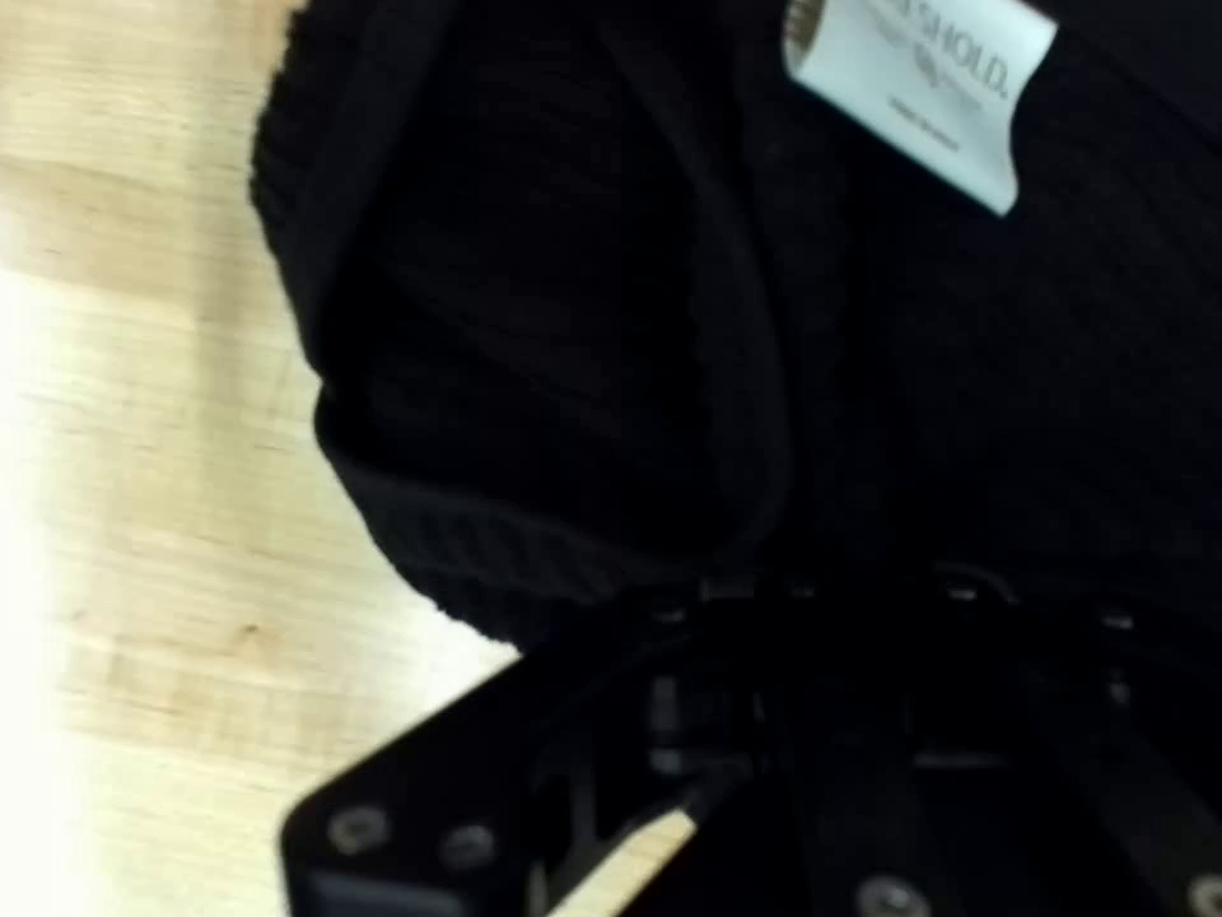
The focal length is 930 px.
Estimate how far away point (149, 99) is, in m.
0.21
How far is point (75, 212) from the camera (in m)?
0.21
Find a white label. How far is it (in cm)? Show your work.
Pixel: (924, 65)
Edge pixels: (786, 54), (1015, 108)
Size in pixels = √((1015 − 786)² + (108 − 54)²) = 235 px
Real size ≈ 3.9 cm
Distance from the camera = focal length × real size ÷ size in pixels = 930 × 3.9 ÷ 235 = 15.4 cm
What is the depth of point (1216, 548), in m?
0.16
